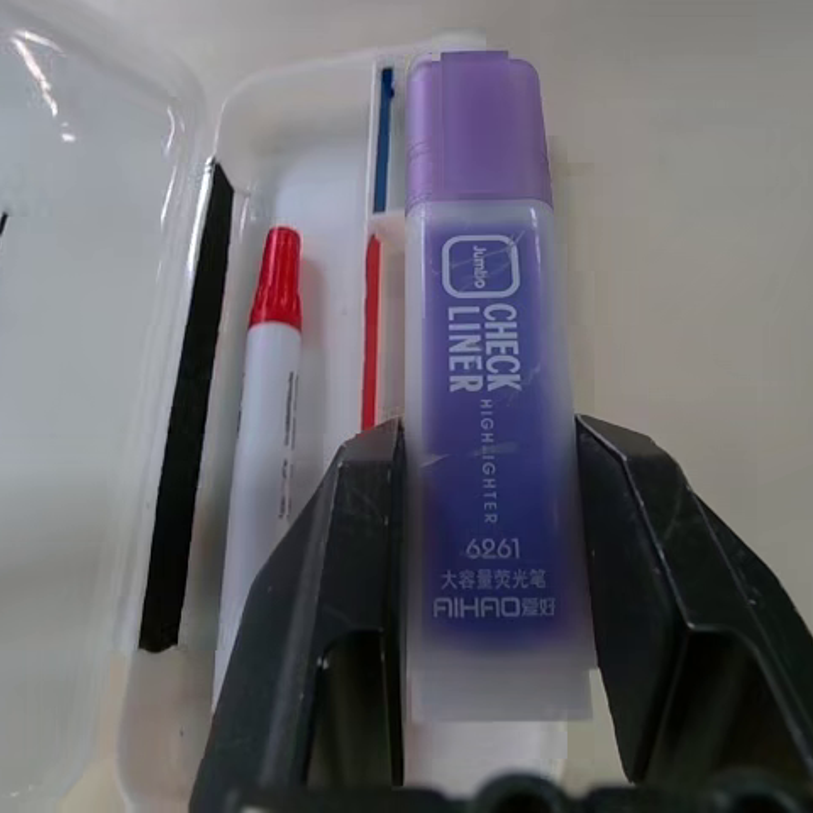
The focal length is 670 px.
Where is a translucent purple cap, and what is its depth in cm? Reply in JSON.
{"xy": [478, 132], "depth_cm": 10.6}
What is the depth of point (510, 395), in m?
0.090
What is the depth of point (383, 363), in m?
0.165
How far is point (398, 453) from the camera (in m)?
0.089
